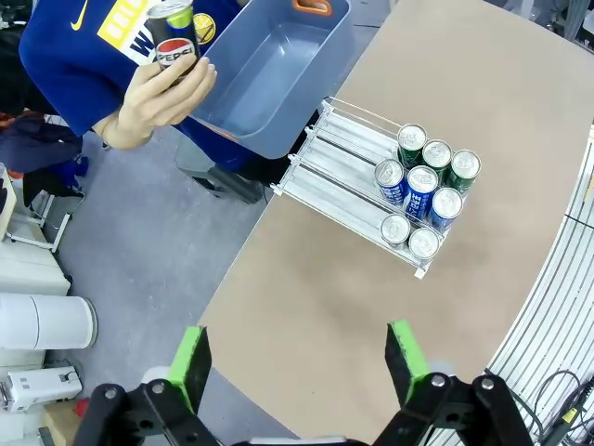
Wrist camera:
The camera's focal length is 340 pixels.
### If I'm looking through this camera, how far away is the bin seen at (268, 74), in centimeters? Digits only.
56.7

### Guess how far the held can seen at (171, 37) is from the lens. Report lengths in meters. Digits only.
0.304

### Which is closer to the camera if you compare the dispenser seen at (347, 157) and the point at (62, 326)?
dispenser seen at (347, 157)

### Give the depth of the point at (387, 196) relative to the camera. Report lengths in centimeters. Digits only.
60.4

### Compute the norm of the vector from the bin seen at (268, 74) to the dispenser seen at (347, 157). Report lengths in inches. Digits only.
10.1

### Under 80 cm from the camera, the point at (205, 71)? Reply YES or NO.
YES

